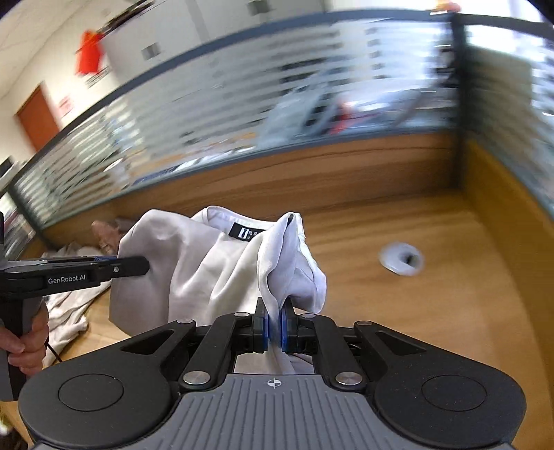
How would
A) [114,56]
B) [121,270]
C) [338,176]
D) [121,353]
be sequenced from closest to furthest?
[121,353]
[121,270]
[338,176]
[114,56]

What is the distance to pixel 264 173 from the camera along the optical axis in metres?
0.46

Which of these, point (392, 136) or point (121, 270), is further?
point (392, 136)

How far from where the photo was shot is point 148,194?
1.655 feet

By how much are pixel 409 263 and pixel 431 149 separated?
224 millimetres

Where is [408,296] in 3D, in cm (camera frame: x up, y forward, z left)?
(-7.7, 31.6, -18.1)

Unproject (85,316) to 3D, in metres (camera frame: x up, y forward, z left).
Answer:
(-0.176, 0.462, 0.443)

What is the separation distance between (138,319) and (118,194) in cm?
43.9

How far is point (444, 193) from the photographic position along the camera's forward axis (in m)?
0.43

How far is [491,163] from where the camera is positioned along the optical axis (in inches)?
11.22

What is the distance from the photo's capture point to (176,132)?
416mm

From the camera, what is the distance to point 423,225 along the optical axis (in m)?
0.40

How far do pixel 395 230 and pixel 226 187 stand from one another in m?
0.32

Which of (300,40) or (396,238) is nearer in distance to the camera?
(300,40)

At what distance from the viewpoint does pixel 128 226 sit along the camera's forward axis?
556 mm

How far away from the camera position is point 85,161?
46.1 cm

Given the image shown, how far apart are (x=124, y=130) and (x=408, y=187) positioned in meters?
0.57

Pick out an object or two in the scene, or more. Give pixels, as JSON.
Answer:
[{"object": "round cable grommet", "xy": [401, 258]}]
